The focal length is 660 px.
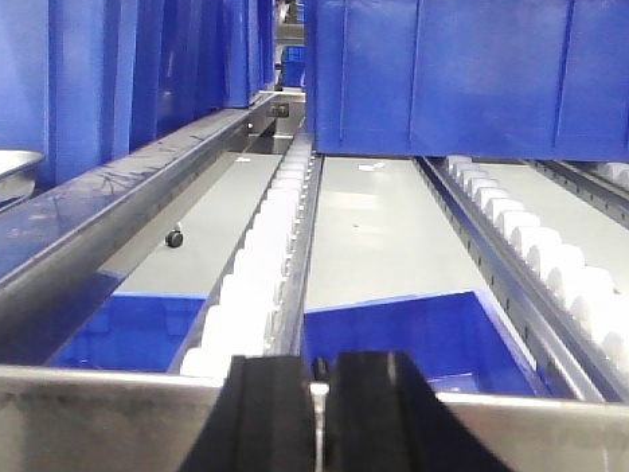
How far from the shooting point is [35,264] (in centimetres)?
25.5

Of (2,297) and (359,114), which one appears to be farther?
(359,114)

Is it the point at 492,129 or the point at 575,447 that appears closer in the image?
the point at 575,447

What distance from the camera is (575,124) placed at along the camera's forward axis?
0.635 m

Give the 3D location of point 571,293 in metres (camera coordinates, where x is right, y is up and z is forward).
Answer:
(0.121, -0.027, 0.318)

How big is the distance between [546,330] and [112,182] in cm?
23.5

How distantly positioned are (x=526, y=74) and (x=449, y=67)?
0.069 meters

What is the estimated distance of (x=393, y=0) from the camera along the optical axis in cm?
59.3

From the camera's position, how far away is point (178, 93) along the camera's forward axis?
641mm

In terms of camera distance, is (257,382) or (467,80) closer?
(257,382)

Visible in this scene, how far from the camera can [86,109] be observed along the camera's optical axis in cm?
41.1

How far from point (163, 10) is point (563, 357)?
0.388 metres

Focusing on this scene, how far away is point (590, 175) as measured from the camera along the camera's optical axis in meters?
0.639

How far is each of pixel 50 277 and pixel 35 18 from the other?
19.9 cm

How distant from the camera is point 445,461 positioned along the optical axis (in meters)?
0.079

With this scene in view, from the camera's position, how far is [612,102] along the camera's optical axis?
624mm

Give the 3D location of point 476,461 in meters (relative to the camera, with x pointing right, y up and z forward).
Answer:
(0.019, -0.027, 0.080)

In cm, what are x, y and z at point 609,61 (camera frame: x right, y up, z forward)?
(26.7, 15.9, 60.5)

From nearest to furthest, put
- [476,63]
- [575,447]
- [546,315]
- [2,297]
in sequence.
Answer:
[575,447]
[2,297]
[546,315]
[476,63]

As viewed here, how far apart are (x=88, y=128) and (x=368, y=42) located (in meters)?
0.301

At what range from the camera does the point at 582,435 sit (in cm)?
15.7

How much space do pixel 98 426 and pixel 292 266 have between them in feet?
0.586

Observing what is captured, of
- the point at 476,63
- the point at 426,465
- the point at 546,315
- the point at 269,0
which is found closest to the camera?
the point at 426,465
